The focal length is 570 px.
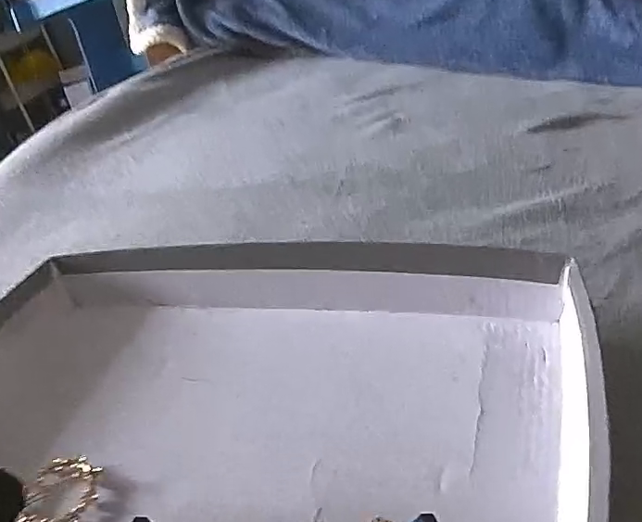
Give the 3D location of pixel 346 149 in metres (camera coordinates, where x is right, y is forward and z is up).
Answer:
(0.022, 0.484, 0.096)

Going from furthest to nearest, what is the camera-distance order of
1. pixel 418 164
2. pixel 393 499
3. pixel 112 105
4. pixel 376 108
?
pixel 112 105, pixel 376 108, pixel 418 164, pixel 393 499

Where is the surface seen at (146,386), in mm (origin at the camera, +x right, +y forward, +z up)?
(-82, 254, -57)

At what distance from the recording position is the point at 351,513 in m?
0.177

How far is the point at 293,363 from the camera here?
9.80 inches

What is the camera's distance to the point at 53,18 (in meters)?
1.529

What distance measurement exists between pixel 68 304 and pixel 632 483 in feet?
1.040

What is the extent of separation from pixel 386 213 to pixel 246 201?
113mm

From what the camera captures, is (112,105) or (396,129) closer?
(396,129)

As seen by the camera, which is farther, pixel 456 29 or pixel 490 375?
pixel 456 29

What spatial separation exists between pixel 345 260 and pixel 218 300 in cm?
7.5

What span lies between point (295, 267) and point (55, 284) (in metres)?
0.158

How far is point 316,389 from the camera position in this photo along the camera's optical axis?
0.232 m

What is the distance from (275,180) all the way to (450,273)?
23.6 cm

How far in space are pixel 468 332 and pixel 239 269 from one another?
11.5cm

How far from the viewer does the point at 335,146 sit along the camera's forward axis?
498 millimetres

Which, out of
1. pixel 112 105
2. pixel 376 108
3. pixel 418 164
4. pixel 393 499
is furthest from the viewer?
pixel 112 105

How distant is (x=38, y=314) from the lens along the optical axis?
31.0 cm

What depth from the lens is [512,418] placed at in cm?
20.1

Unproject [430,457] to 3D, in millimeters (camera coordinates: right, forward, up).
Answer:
(40, 192, -68)

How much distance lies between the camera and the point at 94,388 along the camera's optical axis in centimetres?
26.0

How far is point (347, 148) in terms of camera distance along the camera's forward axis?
488mm

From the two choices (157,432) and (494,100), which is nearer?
(157,432)
